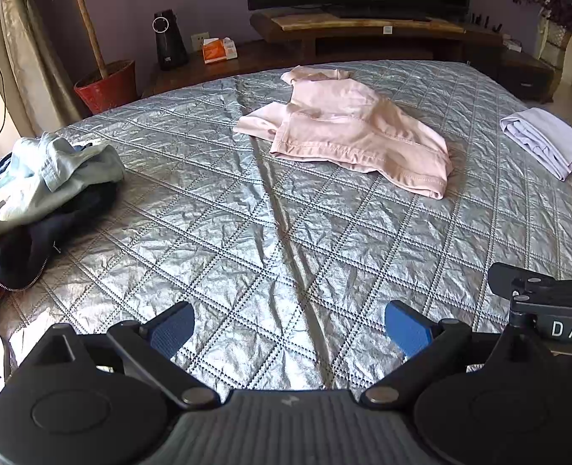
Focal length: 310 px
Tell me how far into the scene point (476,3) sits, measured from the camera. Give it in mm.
Measured from the camera, point (476,3) is 1228 mm away.
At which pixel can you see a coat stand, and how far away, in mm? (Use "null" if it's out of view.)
null
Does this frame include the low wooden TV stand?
yes
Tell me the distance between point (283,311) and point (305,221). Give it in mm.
The real-world distance between point (283,311) and point (305,221) is approximately 108 mm.
